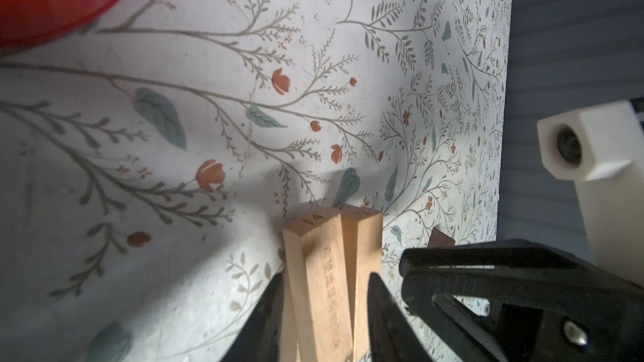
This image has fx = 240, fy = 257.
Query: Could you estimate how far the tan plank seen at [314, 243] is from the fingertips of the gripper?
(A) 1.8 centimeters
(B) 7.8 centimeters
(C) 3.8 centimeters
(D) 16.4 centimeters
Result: A
